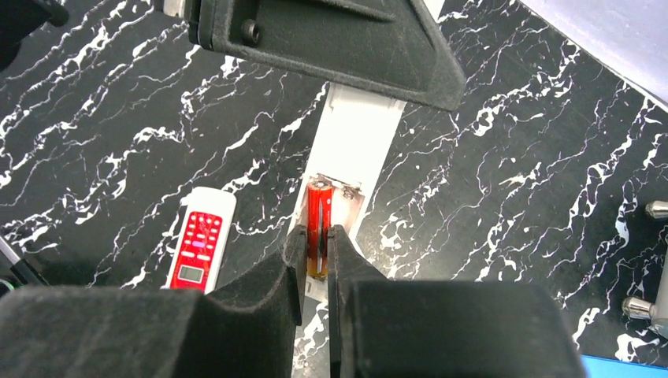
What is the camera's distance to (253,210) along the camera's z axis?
42.4cm

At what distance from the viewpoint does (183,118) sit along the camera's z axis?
44.6 centimetres

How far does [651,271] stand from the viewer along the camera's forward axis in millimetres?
415

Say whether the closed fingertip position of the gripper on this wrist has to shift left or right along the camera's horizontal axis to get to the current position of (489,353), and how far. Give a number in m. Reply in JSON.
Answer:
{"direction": "right", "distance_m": 0.021}

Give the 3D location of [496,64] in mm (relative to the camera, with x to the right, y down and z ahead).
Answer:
(223, -175, 466)

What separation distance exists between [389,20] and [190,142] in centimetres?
38.9

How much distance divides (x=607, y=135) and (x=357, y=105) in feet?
1.579

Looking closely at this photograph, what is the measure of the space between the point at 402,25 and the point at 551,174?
41.8 centimetres

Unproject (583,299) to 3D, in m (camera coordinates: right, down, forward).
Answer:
(0.301, 0.130, 0.409)

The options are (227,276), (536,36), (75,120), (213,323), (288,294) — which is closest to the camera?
(213,323)

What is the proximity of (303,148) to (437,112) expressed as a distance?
183 mm

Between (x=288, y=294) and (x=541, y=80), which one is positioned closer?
(x=288, y=294)

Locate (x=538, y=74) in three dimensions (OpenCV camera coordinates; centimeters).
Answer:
(28.0, -16.2, 46.4)

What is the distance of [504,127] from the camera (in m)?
0.449

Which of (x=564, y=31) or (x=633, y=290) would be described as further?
(x=564, y=31)

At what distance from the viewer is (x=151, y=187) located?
0.429m

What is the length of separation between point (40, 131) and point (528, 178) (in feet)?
2.087

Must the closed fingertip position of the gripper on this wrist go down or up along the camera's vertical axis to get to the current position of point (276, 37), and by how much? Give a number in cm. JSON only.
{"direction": "up", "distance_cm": 7.0}

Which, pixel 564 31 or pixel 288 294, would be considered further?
pixel 564 31

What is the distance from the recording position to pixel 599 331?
1.318 feet

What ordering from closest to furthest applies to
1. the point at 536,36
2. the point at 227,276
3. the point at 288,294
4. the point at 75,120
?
the point at 288,294
the point at 227,276
the point at 75,120
the point at 536,36

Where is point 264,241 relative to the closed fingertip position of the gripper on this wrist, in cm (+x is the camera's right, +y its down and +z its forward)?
(-7.8, 4.2, 26.8)

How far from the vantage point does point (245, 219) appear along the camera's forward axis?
0.422 m

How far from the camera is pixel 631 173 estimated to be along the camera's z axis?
439 mm

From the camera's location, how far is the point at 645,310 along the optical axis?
38.1 centimetres

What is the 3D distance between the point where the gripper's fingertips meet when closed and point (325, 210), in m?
0.016

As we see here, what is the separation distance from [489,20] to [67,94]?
58.9 centimetres
